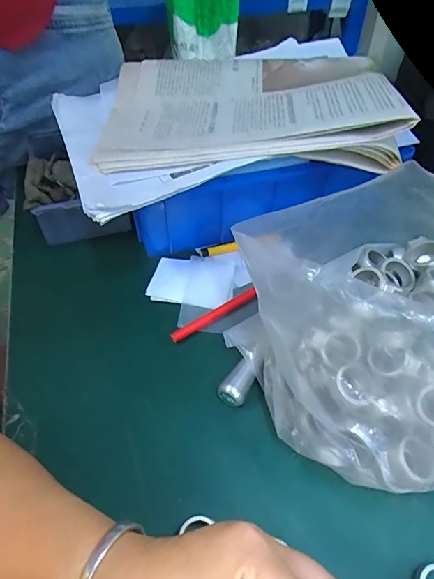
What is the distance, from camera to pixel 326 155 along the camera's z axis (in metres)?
0.36

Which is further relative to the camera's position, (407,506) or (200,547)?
(407,506)

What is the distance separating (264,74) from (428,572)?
17.72 inches

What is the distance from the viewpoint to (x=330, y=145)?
0.34m

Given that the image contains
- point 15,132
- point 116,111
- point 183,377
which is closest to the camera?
point 183,377

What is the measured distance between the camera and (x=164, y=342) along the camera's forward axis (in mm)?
352

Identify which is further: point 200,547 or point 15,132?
point 15,132

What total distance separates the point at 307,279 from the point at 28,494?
221 mm

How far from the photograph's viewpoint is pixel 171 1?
118.3cm

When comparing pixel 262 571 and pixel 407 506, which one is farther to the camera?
pixel 407 506

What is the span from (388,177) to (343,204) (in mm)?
32

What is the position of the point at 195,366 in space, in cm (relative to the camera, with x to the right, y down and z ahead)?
(-1.8, 6.4, 34.0)

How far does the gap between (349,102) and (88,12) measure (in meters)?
0.28

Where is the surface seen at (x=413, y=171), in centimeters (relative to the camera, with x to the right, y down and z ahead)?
(12.0, -7.2, 24.9)

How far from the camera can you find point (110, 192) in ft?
1.11

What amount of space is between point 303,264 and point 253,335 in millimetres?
73

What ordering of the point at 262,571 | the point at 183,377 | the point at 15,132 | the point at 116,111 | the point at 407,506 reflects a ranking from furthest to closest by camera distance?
the point at 15,132
the point at 116,111
the point at 183,377
the point at 407,506
the point at 262,571

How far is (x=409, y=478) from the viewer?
0.22 meters

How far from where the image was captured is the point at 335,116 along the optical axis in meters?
0.35

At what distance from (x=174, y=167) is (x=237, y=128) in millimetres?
71

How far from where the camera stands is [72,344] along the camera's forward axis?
0.36 m

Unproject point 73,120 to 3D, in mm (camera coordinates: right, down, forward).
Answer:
(-146, -173, 414)

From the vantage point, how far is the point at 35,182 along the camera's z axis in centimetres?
40.1
